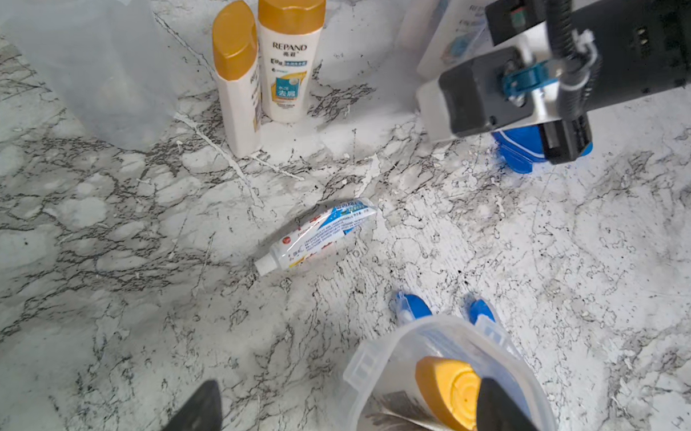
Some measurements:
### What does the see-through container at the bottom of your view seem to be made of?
Translucent plastic

### Measure the straight-line distance from the spot at (687, 286) to the spot @ (60, 9). I need it in centimetres.
50.2 cm

### I'm trying to figure out if the spot @ (60, 9) or the spot at (76, 271) is closer to the camera. Which?
The spot @ (60, 9)

### Check if the spot at (323, 113) is closer to camera than the spot at (634, 120).
Yes

### Tell me the distance from the camera to the spot at (23, 364). I need it in centimetres.
23.5 cm

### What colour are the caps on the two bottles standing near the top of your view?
The caps are orange-yellow.

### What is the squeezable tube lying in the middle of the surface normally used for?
Brushing teeth

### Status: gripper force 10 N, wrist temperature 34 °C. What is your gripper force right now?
10 N

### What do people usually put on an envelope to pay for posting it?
A postage stamp

